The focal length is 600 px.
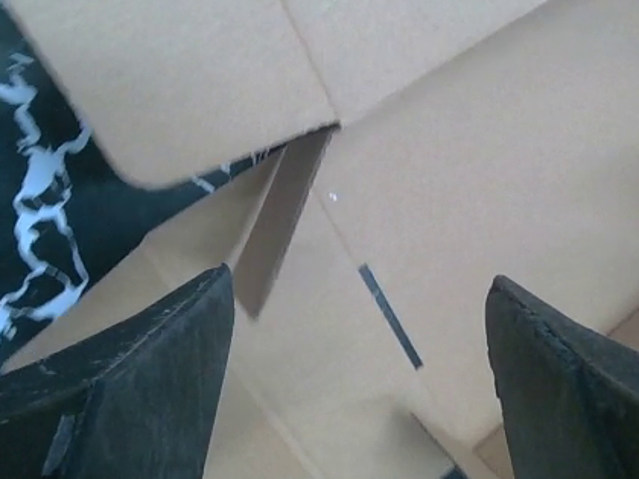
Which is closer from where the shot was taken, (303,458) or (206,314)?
(206,314)

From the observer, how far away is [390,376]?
26.6 centimetres

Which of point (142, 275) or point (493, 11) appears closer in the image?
point (493, 11)

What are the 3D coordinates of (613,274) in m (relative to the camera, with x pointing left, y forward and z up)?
(-0.152, 0.299, -0.018)

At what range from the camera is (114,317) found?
0.220 meters

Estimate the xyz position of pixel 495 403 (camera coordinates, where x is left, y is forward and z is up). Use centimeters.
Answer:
(-8.7, 29.2, -8.1)

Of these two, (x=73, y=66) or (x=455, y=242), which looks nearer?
(x=73, y=66)

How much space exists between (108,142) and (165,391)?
0.217 feet

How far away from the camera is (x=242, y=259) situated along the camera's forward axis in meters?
0.226

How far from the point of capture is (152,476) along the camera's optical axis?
0.327 feet

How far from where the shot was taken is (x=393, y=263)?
252mm

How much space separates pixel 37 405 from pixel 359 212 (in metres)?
0.180

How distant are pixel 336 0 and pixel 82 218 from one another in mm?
113

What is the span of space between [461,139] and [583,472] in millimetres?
185

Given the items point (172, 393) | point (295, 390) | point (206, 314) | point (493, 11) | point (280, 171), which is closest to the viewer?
point (172, 393)

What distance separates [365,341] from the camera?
25.7 cm

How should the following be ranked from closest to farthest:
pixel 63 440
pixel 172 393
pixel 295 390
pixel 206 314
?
pixel 63 440 → pixel 172 393 → pixel 206 314 → pixel 295 390

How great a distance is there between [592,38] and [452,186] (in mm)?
96

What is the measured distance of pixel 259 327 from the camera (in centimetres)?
23.9

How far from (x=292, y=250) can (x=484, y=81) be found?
10.7cm

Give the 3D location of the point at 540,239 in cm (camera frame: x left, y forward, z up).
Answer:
(-10.5, 27.6, 0.0)

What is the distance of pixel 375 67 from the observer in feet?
0.546

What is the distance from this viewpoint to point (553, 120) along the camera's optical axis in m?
0.262
